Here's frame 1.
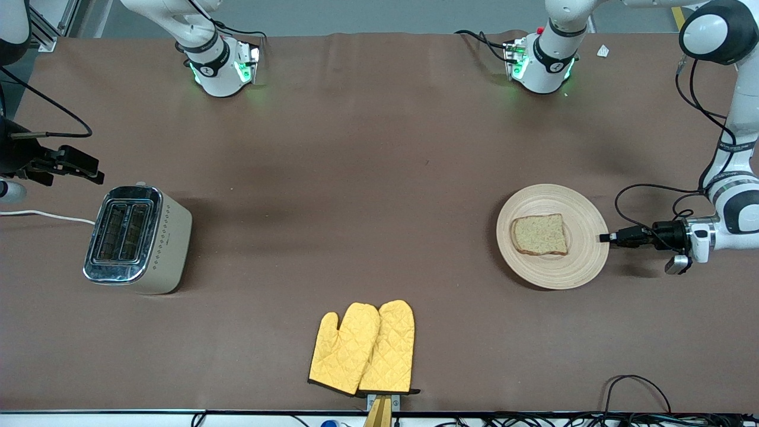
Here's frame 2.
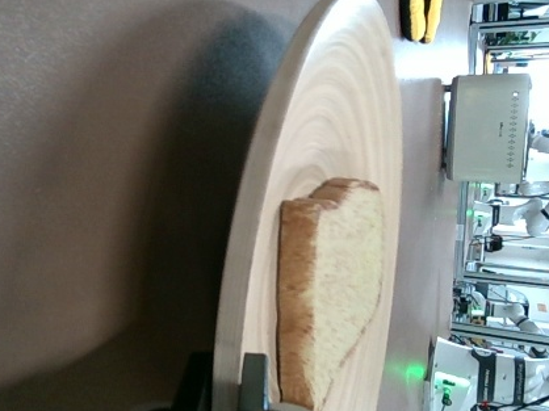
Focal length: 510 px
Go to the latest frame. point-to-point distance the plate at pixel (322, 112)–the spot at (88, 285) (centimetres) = 15.8
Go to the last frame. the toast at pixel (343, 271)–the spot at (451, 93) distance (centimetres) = 102.3
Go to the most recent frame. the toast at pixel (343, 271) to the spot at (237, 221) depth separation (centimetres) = 13.1
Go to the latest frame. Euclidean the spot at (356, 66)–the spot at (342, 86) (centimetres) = 1.4
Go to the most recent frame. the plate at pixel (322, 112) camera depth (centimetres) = 26.9
